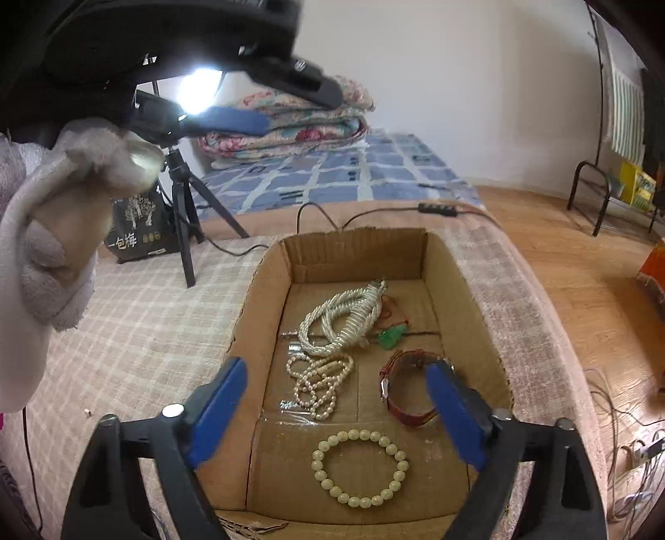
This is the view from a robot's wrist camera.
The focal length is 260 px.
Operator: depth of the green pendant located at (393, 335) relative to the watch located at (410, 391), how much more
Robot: roughly 1.5 inches
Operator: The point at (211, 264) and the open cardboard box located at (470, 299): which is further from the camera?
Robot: the point at (211, 264)
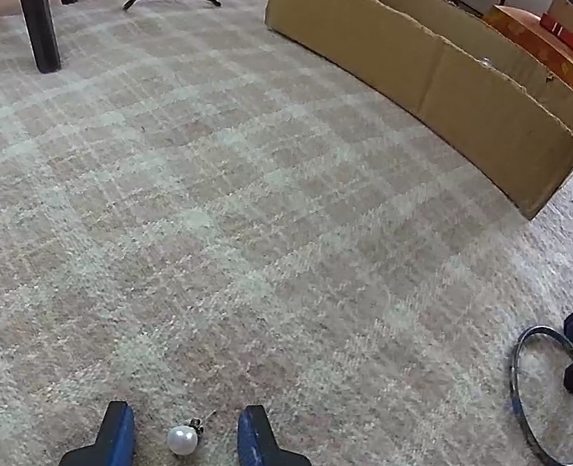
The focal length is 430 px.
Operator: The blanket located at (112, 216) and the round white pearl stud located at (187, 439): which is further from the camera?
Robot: the blanket
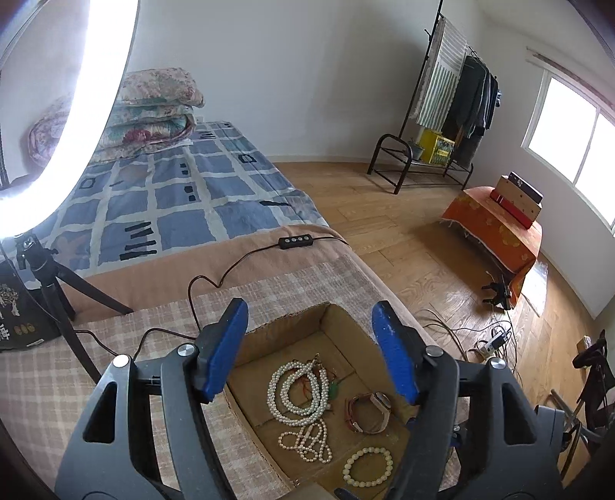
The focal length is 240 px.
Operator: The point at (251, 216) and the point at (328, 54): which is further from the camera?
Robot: the point at (328, 54)
